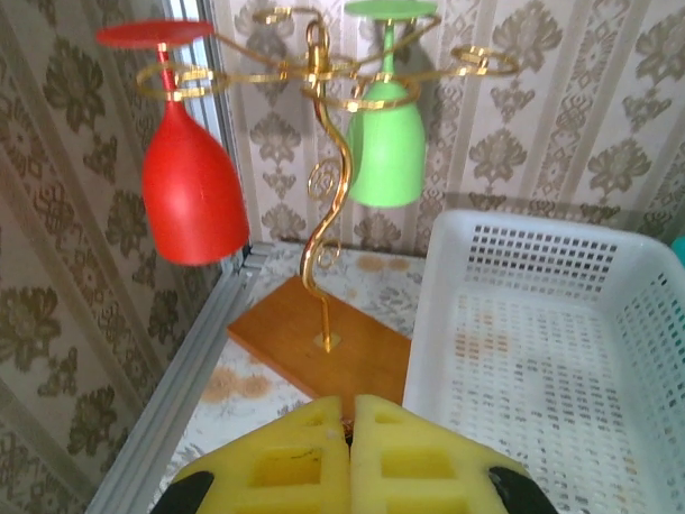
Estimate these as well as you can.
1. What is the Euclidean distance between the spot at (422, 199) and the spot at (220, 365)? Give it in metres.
About 0.334 m.
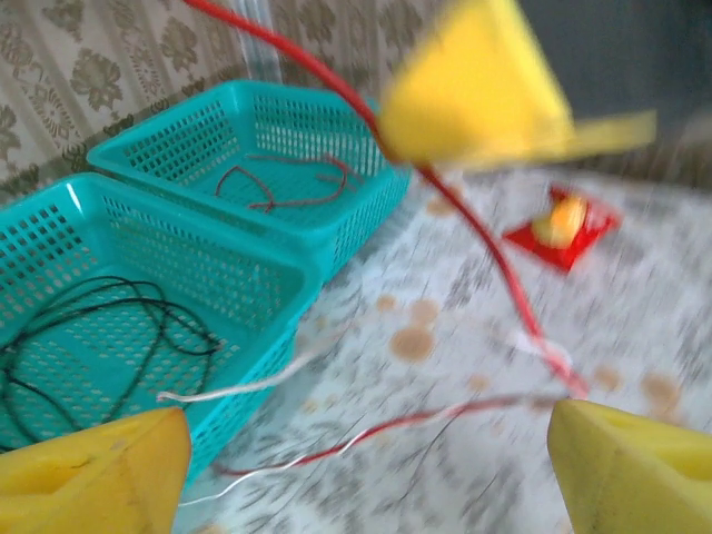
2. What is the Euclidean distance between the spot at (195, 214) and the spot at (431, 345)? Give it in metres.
About 0.245 m.
